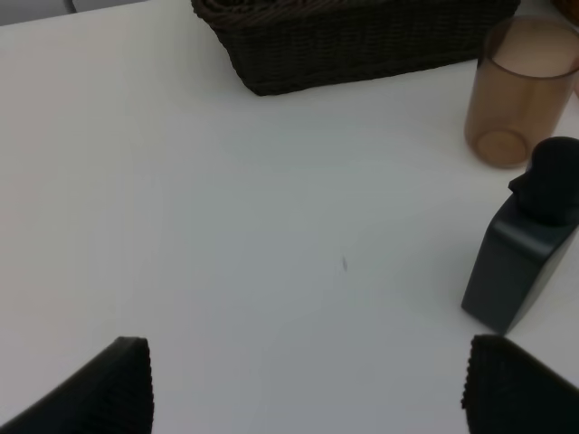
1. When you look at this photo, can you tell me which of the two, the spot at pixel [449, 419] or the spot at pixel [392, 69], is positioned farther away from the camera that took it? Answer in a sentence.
It's the spot at pixel [392, 69].
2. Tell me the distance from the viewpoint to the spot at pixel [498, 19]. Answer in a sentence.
The depth is 47.6 cm.
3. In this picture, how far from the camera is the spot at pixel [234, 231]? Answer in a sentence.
It's 40.8 cm away.
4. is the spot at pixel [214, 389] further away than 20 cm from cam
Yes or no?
yes
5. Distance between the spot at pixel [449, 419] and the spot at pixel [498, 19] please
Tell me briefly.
Looks like 33.8 cm.
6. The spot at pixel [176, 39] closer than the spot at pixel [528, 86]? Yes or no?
no
